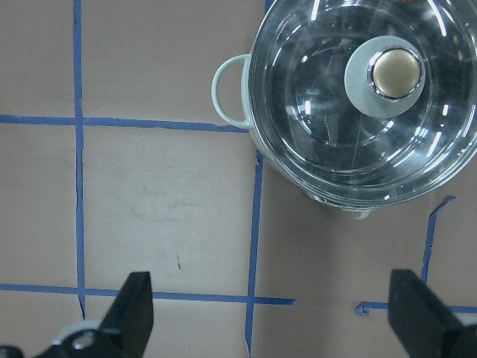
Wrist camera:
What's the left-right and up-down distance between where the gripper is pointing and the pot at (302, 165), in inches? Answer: Go 1.8 inches right and 0.3 inches up.
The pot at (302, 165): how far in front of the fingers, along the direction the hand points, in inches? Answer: Approx. 10.1 inches.
